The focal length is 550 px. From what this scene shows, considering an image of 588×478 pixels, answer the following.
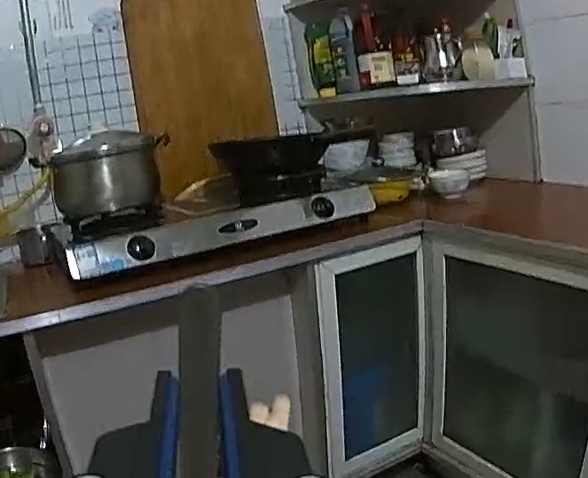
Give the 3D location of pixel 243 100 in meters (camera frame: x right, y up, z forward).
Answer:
(-0.146, 0.420, 1.622)

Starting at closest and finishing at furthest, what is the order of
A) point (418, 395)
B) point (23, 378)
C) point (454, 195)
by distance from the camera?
point (23, 378), point (418, 395), point (454, 195)

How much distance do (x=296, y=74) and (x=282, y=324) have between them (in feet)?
2.92

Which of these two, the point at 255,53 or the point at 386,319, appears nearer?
the point at 386,319

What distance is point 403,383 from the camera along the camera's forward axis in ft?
4.48

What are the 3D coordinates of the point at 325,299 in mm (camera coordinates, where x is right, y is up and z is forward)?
(69, -130, 1185)

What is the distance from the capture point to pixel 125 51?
1.45 meters

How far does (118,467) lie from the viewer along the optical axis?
8.7 cm

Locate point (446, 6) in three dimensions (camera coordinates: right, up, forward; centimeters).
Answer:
(51.5, 73.6, 160.7)

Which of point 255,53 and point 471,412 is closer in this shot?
point 471,412

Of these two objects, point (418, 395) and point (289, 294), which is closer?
point (289, 294)

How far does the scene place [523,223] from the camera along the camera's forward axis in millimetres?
1131

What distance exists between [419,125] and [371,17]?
1.426 feet

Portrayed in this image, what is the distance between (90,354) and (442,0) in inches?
57.34

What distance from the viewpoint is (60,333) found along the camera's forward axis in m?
0.95

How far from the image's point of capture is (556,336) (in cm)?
100.7

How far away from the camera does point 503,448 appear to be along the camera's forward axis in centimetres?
119.2

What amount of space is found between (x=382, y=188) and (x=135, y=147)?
2.144ft

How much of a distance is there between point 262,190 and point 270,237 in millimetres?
157

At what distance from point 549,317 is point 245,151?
78.7cm

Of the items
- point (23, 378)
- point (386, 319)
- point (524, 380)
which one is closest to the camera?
point (23, 378)

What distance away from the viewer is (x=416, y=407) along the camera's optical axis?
1.40 meters

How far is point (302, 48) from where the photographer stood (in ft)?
5.67
